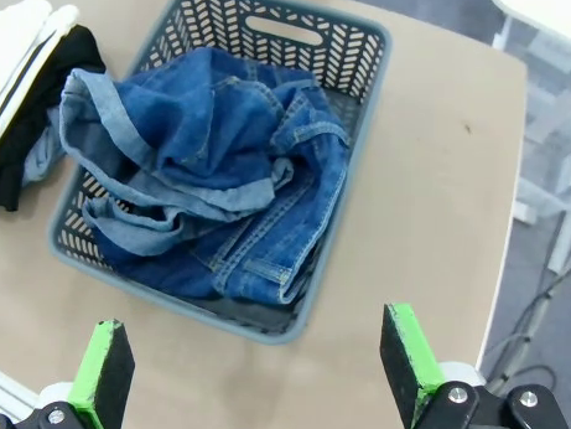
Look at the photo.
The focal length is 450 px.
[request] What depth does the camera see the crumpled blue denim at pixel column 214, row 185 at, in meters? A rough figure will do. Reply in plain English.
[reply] That's 0.40 m.
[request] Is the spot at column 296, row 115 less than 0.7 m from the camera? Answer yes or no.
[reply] Yes
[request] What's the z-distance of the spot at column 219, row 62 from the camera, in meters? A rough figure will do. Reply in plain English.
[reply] Looks like 0.45 m.
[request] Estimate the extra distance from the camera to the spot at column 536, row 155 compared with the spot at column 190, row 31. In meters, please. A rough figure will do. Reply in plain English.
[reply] 0.99 m more distance.
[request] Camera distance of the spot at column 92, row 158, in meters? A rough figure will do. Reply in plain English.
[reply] 0.36 m.
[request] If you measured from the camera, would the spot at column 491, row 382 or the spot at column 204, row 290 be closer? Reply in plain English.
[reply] It looks like the spot at column 204, row 290 is nearer.
